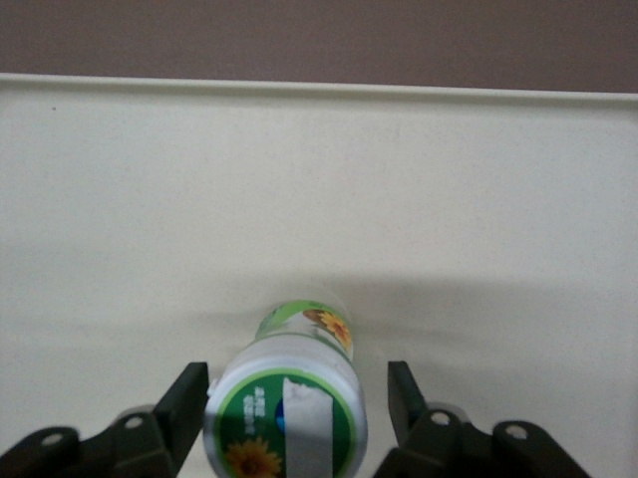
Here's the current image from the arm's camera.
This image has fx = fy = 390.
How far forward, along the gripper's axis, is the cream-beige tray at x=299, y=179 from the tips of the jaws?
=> It's 58mm.
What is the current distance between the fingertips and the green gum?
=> Distance is 32mm.
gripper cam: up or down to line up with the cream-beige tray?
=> Needs to go up.
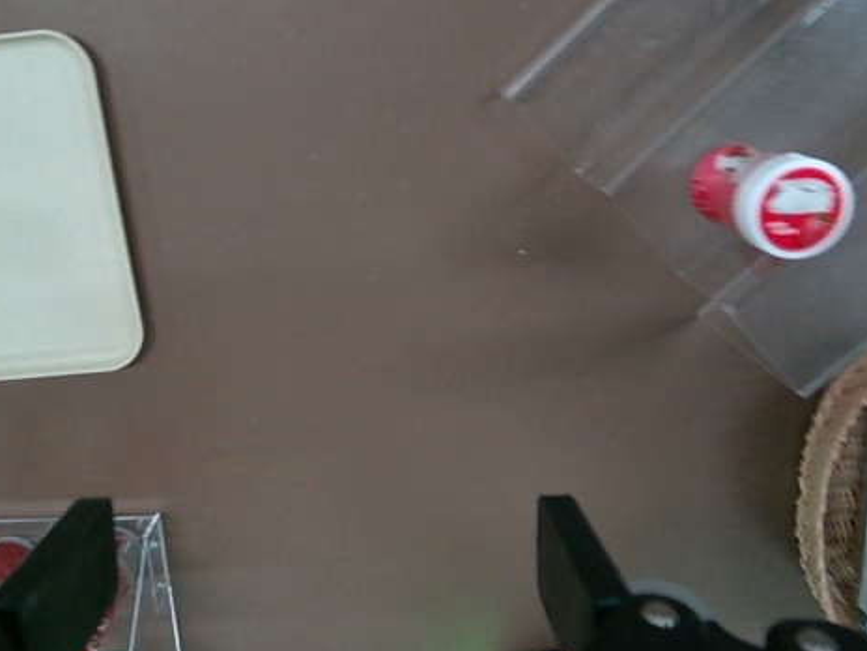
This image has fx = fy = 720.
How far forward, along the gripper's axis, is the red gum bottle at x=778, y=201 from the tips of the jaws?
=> It's 227mm.
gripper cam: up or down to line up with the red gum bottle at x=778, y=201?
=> Needs to go up.
